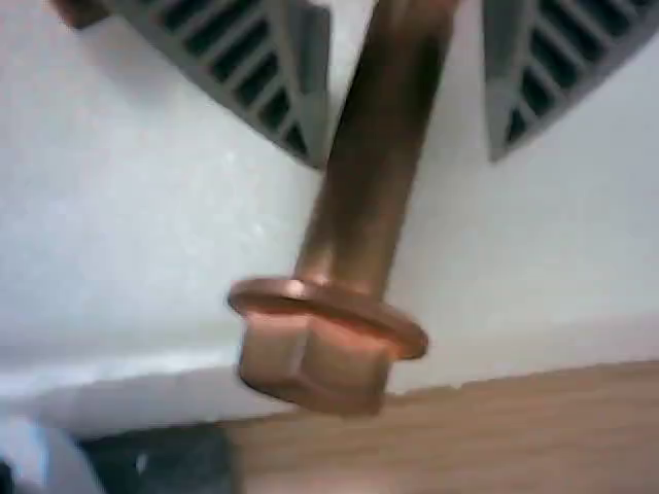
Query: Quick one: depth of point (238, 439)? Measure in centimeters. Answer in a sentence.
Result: The depth of point (238, 439) is 14.9 cm.
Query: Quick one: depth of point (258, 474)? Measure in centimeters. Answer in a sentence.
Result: The depth of point (258, 474) is 15.2 cm.
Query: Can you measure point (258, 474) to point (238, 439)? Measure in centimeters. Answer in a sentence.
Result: The direct distance between point (258, 474) and point (238, 439) works out to 1.4 cm.
